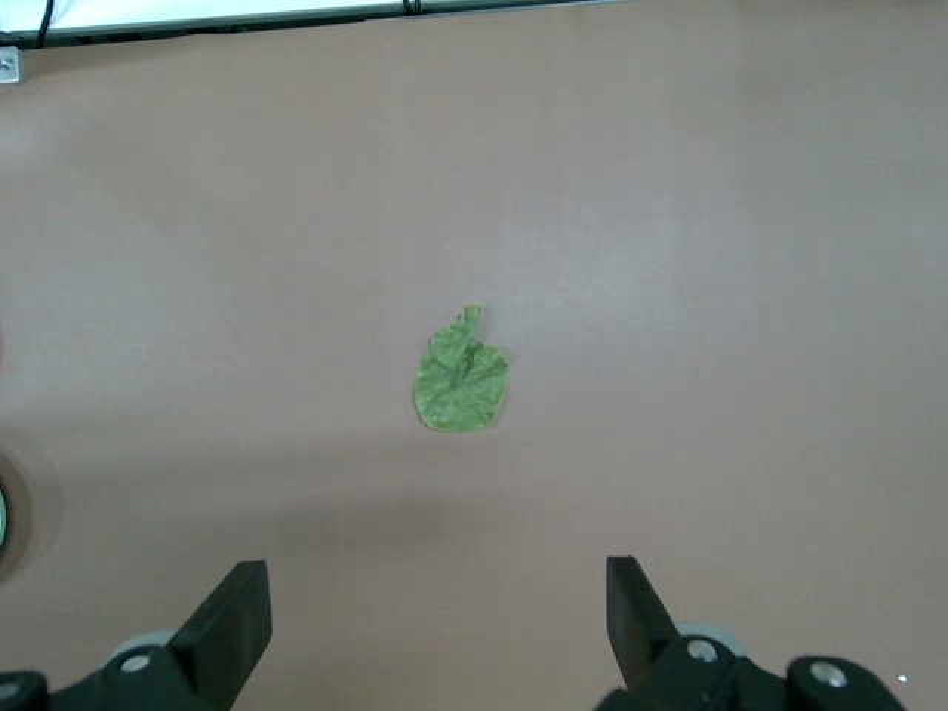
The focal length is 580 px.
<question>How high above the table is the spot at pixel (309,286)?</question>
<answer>about 0.000 m</answer>
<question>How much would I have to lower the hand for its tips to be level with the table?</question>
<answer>about 0.499 m</answer>
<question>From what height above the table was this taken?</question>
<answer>about 0.662 m</answer>
